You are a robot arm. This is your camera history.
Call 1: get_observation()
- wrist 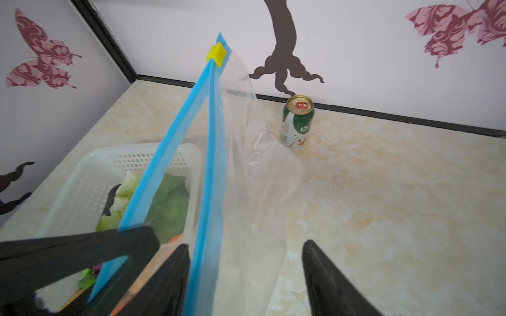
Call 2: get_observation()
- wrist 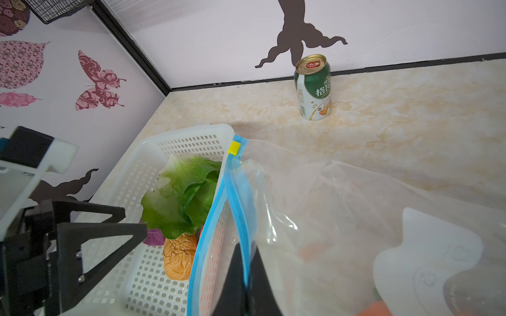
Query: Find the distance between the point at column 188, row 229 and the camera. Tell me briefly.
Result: Roughly 29.9 centimetres from the viewpoint.
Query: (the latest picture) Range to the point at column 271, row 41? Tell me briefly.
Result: Estimated at 49.2 centimetres.
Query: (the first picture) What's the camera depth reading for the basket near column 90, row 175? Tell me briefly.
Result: The depth is 36.9 centimetres.
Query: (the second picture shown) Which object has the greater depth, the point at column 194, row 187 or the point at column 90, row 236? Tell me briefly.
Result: The more distant is the point at column 194, row 187.
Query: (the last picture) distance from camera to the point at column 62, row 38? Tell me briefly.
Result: Roughly 52.4 centimetres from the viewpoint.
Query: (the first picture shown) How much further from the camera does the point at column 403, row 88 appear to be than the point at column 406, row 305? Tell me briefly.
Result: 16.5 centimetres farther.
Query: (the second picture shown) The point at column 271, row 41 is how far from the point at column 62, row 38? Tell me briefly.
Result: My estimate is 61.5 centimetres.
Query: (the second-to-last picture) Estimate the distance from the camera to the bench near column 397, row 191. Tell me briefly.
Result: It's roughly 36.9 centimetres from the lens.
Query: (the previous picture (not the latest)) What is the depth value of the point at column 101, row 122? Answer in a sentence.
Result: The camera is 57.5 centimetres from the point at column 101, row 122.
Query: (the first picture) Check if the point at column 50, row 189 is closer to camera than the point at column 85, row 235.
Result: No
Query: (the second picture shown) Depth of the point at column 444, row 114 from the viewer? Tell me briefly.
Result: About 29.9 centimetres from the camera.
